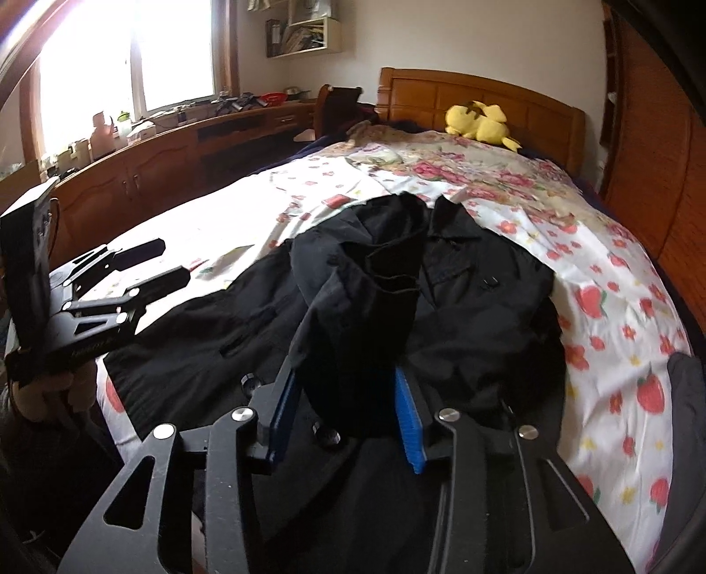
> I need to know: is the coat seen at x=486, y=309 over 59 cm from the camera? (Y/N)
N
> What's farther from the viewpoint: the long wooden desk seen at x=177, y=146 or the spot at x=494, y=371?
The long wooden desk seen at x=177, y=146
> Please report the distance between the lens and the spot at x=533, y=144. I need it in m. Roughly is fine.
1.18 m
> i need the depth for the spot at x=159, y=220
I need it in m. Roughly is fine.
0.58 m
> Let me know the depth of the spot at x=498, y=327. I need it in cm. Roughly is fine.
25 cm
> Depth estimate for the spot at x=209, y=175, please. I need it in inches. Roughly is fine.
46 in
